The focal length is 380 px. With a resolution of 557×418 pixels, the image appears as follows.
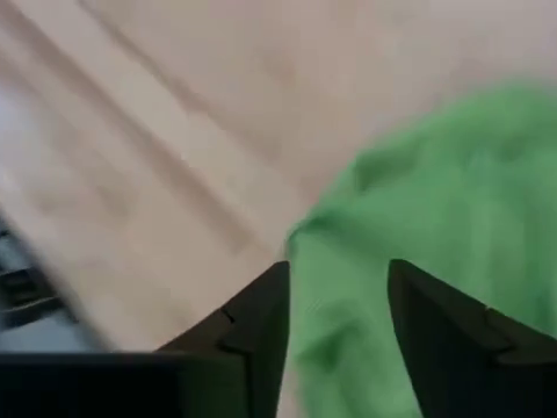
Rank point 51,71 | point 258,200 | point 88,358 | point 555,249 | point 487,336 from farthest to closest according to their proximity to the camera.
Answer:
1. point 51,71
2. point 258,200
3. point 555,249
4. point 487,336
5. point 88,358

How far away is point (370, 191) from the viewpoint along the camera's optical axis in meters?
0.217

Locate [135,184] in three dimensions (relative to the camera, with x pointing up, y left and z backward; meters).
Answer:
(0.021, 0.119, -0.321)

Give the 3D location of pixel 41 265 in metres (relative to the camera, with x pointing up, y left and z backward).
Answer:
(-0.056, 0.235, -0.385)

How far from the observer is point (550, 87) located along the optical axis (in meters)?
0.188

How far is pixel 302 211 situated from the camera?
0.842 ft

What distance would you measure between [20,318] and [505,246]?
1.250ft

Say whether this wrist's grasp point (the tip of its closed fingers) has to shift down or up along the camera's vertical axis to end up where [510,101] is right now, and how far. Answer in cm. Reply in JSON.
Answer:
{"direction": "up", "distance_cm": 7.7}

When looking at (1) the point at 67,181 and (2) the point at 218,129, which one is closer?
(2) the point at 218,129

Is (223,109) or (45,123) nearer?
(223,109)

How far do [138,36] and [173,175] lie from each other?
116 millimetres

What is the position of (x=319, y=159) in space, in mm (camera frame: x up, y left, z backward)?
(33, -28, -249)

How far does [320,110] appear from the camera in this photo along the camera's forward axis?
0.806ft

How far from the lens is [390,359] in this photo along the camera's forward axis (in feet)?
0.762

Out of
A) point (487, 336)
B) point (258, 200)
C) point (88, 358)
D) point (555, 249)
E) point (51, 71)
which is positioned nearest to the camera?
point (88, 358)

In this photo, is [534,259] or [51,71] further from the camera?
[51,71]

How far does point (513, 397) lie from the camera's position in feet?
0.164

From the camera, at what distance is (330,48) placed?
0.239 metres

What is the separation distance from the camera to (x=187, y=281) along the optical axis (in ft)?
1.001

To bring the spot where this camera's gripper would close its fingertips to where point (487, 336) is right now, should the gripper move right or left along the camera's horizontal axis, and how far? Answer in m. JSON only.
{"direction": "right", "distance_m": 0.018}

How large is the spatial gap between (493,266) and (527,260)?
17mm

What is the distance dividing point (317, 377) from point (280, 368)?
0.603ft

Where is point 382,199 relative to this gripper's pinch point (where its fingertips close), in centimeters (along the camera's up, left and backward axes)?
(2.5, -4.2, -10.2)

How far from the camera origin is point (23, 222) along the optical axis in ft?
1.284

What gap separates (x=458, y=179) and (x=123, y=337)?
305 millimetres

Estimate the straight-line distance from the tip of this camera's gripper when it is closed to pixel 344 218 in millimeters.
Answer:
113

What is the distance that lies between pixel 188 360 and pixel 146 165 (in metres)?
0.299
